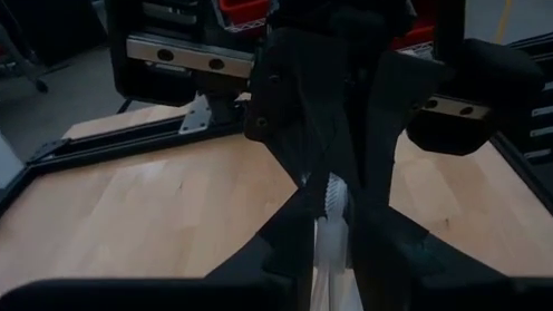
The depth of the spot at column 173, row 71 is 169mm.
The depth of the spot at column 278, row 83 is 144mm.
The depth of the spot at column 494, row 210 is 356mm.
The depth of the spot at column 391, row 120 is 138mm.
